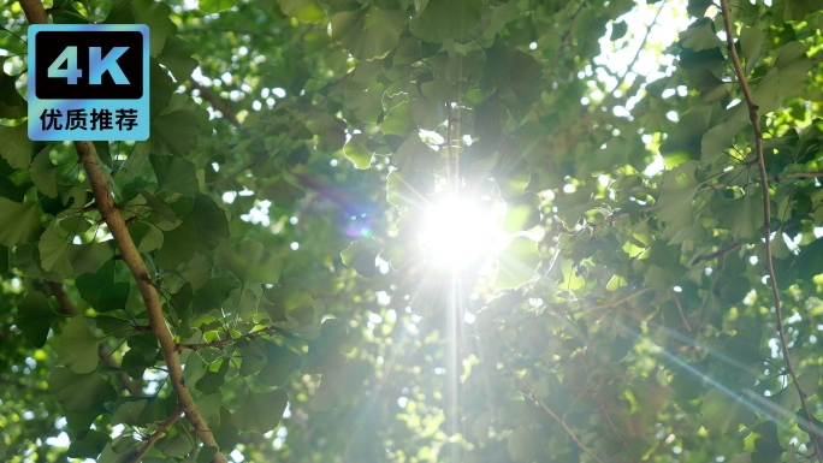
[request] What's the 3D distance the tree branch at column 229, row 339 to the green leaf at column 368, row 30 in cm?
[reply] 34.1 centimeters.
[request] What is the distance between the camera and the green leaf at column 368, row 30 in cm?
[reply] 96.6 centimeters.
